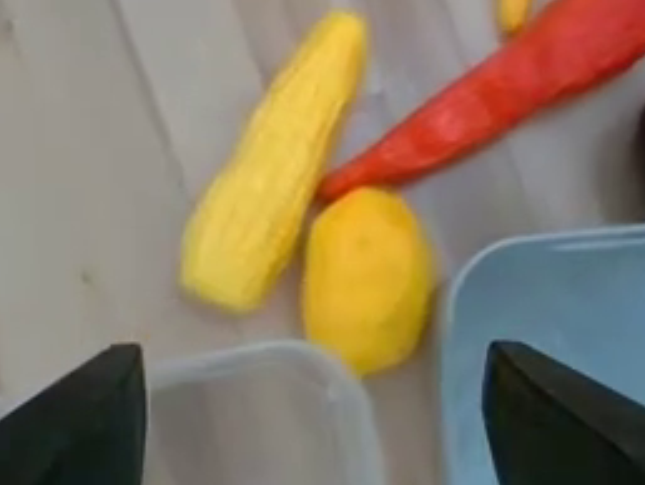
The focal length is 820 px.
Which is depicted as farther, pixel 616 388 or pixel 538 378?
pixel 616 388

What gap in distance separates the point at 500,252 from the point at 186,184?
0.435 ft

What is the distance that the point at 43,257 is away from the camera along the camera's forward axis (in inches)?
12.38

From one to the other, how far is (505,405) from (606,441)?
22 mm

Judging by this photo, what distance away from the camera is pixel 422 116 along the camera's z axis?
0.998ft

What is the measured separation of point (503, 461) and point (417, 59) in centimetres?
24.7

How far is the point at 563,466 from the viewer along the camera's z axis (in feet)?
0.285

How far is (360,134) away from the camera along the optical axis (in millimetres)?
325

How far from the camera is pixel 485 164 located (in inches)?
12.78

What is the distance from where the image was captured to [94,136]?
1.049ft

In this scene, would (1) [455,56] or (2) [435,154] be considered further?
(1) [455,56]

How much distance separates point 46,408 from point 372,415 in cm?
24.4

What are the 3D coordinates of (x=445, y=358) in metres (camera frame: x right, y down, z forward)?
(0.036, 0.035, 0.250)

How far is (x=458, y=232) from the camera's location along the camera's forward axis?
1.056 feet

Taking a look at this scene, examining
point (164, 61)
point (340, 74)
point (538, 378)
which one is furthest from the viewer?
point (164, 61)

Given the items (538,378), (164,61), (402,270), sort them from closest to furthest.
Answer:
(538,378)
(402,270)
(164,61)

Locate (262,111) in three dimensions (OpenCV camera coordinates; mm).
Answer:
(-23, -48, 296)

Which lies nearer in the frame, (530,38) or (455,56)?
(530,38)

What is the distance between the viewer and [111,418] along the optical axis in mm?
83

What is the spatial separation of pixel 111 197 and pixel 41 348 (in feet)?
0.216

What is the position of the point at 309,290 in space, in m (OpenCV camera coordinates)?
(-0.005, 0.017, 0.289)

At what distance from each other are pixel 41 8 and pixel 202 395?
0.559 ft

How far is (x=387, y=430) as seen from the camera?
315 millimetres
